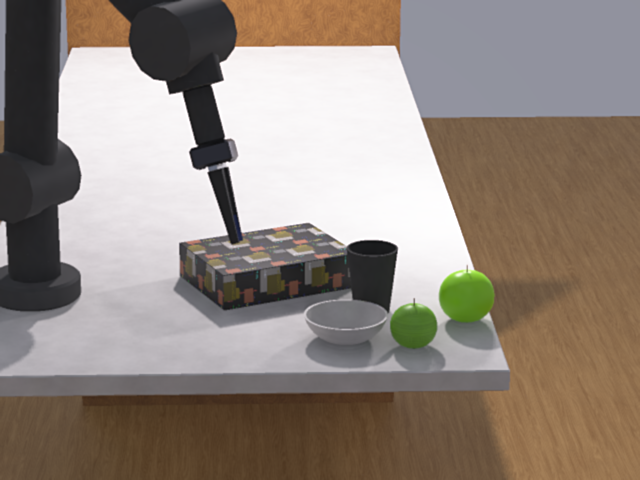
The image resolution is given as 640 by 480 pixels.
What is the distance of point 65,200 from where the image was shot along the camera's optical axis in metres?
2.625

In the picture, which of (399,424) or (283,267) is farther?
(399,424)

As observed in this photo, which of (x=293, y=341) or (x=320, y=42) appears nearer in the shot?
(x=293, y=341)

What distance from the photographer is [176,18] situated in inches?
92.73

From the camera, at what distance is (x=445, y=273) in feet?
9.064

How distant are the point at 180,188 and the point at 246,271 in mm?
596

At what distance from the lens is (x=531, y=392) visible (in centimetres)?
459.4

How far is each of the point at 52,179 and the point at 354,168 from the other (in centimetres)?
84.6

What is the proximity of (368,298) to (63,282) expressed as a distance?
1.446ft

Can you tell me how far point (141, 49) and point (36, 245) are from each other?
36.8cm

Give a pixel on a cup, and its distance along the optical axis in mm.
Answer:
(372, 271), 2556 mm

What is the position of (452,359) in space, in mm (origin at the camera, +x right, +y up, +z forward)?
(178, -160, 2441)

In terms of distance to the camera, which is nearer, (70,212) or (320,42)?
(70,212)

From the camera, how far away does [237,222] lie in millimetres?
2457

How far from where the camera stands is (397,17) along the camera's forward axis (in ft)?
13.845

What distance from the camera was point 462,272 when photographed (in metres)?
2.553

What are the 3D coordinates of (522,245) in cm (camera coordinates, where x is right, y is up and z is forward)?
(63.2, -1.7, 567.7)

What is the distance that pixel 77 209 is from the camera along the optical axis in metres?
3.056

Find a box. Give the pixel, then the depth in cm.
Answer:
(265, 266), 262.8 cm
